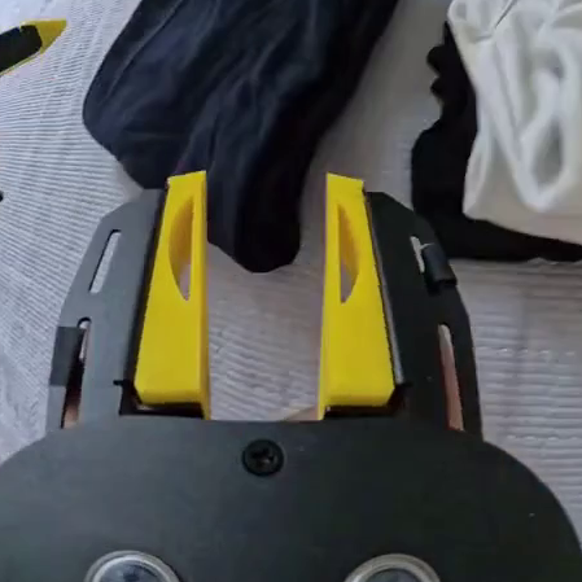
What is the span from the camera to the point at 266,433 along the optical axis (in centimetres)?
5.7

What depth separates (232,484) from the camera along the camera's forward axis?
5.2cm

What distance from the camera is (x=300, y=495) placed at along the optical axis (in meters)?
0.05

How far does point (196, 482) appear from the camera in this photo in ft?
0.17

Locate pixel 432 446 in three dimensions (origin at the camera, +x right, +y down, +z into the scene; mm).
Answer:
(22, 26, 56)

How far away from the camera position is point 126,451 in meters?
0.05

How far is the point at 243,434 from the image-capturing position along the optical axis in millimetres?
56

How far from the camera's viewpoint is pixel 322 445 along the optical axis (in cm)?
5.6

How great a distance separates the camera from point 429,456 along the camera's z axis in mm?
55

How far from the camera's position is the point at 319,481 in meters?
0.05

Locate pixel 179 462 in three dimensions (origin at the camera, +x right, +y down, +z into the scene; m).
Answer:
(-0.016, 0.027, 0.053)
